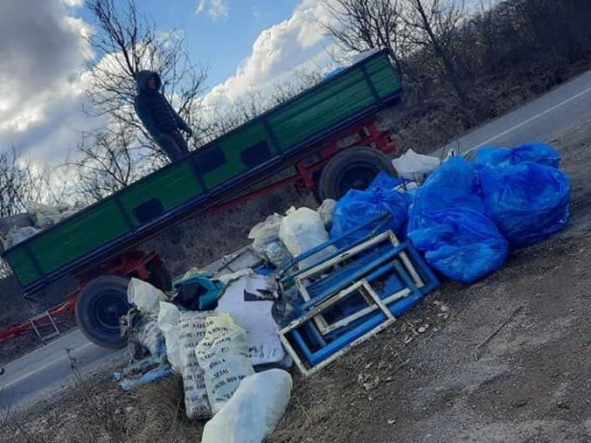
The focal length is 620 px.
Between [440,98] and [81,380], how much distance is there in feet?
51.7

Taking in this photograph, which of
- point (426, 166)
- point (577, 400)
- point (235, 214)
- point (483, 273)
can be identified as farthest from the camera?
point (235, 214)

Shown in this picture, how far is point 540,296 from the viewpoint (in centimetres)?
439

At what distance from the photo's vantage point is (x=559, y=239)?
5185mm

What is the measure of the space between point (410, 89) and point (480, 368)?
58.7 ft

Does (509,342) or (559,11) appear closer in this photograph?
(509,342)

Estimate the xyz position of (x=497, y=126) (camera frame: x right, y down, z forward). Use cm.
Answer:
(424, -203, 1377)

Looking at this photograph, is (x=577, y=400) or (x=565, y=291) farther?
(x=565, y=291)

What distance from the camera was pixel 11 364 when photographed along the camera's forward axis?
11407mm

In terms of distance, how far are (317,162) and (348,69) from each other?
50.6 inches

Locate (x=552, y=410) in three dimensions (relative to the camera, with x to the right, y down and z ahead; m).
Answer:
(1.23, 0.92, 3.17)

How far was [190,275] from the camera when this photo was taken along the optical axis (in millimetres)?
6902

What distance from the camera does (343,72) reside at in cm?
824

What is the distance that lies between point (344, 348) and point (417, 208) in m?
1.44

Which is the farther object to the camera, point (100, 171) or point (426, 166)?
point (100, 171)

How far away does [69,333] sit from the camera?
12.1 meters

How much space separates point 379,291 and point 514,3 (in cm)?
1736

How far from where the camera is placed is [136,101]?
8335mm

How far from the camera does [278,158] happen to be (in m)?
8.15

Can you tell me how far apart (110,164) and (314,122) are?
15580mm

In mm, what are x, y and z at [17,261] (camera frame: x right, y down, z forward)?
(-3614, 524, 7732)

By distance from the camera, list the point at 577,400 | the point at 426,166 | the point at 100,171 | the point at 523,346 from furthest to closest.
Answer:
the point at 100,171 → the point at 426,166 → the point at 523,346 → the point at 577,400

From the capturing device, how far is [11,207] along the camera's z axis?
2557cm
